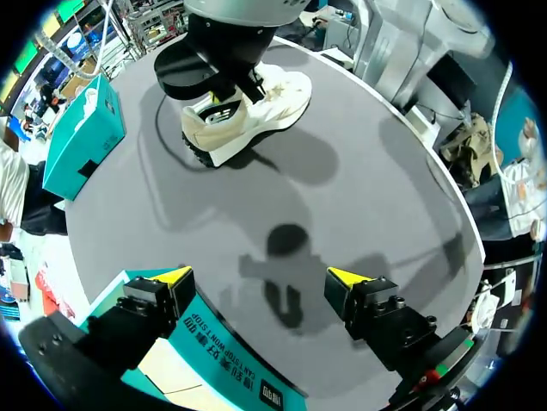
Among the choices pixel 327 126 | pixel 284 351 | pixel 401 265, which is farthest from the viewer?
pixel 327 126

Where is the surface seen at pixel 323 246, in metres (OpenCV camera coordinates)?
(0.083, 0.068, 0.286)

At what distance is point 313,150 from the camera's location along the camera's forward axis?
1.090 feet

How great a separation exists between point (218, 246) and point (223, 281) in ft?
0.191

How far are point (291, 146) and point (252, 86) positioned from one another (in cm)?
17.0

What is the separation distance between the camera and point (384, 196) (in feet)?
1.011

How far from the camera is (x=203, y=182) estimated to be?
0.316 meters

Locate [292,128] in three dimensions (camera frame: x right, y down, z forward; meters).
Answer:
(0.040, -0.155, 0.346)

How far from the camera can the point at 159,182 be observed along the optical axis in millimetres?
317

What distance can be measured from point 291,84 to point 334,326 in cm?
44.9

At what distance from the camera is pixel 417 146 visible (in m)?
0.346

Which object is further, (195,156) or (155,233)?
(195,156)

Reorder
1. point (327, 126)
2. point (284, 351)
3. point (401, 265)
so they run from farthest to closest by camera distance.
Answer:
point (327, 126) → point (401, 265) → point (284, 351)

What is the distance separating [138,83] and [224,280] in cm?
75.4

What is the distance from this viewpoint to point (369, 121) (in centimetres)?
35.7

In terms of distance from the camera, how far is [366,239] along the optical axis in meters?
0.288

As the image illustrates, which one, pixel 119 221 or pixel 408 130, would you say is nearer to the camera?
pixel 119 221

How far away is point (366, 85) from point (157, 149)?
59.2 cm

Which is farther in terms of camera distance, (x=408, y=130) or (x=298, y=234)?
(x=408, y=130)

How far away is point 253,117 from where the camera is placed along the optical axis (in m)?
0.273

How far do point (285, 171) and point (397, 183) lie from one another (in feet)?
0.791

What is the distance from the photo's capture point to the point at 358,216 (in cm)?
29.9

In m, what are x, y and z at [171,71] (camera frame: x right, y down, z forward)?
(-0.091, -0.121, 0.111)
